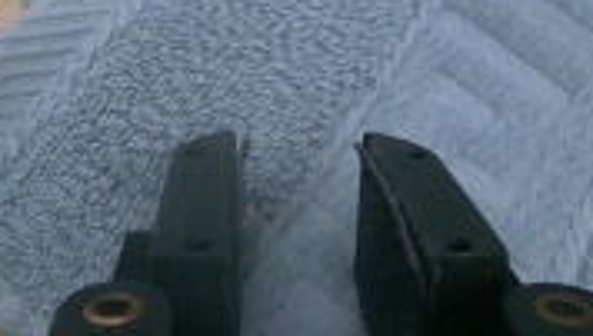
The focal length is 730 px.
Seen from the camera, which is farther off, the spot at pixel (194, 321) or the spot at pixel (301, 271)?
the spot at pixel (301, 271)
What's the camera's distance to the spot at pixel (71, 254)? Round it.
roughly 4 in
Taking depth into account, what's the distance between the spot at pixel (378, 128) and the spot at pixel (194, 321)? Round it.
roughly 2 in
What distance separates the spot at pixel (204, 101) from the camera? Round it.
roughly 4 in
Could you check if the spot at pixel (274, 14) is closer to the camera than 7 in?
yes
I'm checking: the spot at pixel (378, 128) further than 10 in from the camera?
no
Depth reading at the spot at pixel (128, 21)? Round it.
roughly 4 in
